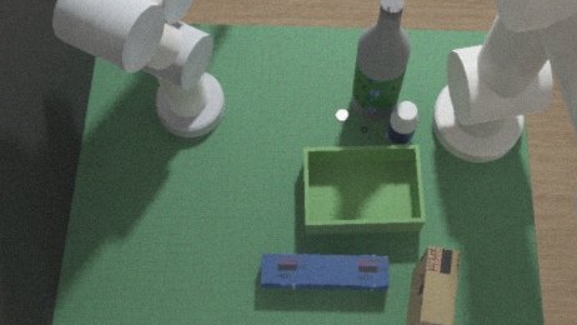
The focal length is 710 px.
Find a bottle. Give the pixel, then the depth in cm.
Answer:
(381, 63), 97.5 cm

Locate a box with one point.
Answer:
[432, 294]

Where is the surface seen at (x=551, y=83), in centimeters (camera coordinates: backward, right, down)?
(-95.7, 36.4, -11.0)

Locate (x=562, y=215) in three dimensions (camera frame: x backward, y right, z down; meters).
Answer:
(-1.880, 0.740, 0.144)

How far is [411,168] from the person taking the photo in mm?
1123

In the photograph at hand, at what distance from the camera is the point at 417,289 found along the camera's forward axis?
969 millimetres

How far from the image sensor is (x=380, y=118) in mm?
1147

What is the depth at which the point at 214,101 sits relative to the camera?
1142mm

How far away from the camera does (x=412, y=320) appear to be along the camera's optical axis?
0.97 meters

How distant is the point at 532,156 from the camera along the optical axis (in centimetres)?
193.9

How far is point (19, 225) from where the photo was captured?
0.94 meters

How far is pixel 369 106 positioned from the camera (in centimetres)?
111.0
